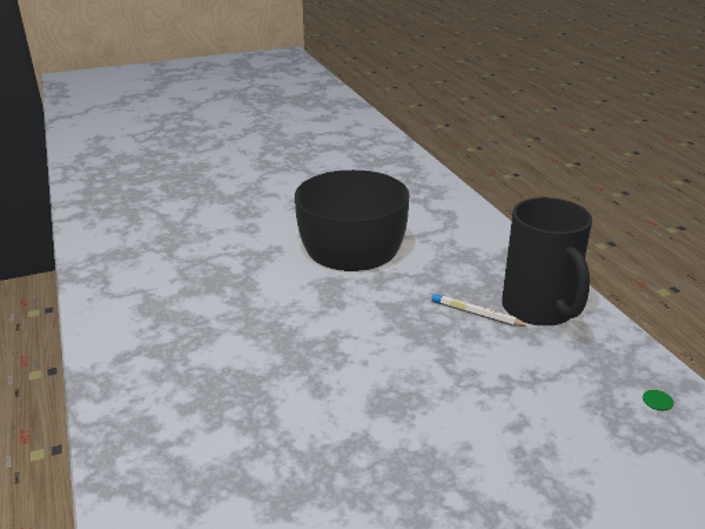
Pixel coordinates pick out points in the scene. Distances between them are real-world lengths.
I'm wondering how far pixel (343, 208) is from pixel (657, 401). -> 42 centimeters.
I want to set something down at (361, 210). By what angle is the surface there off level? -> 76 degrees.
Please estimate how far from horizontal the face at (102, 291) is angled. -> 0 degrees.
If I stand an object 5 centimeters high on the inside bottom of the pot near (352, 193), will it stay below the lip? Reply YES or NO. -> YES.
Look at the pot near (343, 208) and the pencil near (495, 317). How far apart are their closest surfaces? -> 8 centimeters.
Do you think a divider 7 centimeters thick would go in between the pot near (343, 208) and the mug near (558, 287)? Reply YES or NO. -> YES.
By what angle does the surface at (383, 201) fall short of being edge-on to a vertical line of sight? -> 7 degrees.
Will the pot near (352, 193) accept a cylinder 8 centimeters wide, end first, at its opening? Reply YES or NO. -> YES.
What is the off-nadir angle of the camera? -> 58 degrees.
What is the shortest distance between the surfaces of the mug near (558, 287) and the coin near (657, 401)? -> 9 centimeters.
